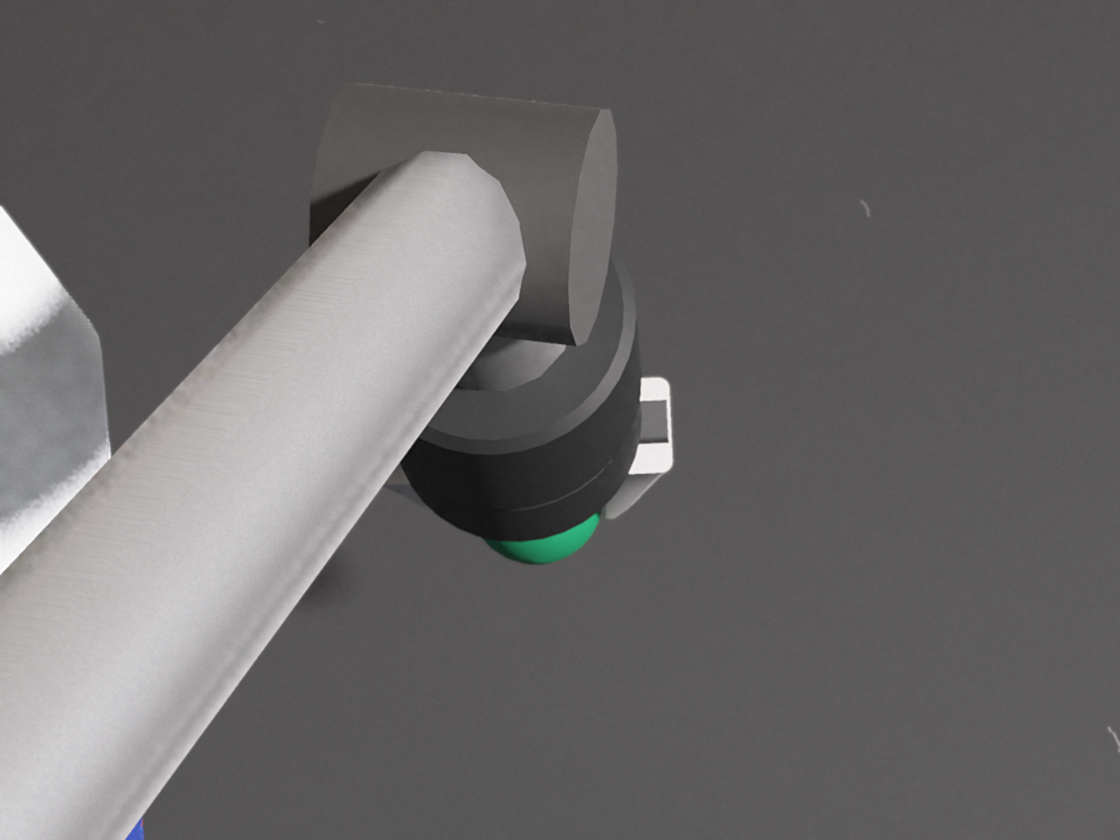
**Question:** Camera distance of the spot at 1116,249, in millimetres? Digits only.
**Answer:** 1232

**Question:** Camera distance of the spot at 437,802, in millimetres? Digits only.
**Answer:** 913

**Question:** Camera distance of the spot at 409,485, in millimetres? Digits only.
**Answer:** 835

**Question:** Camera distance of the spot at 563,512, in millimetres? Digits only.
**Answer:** 795

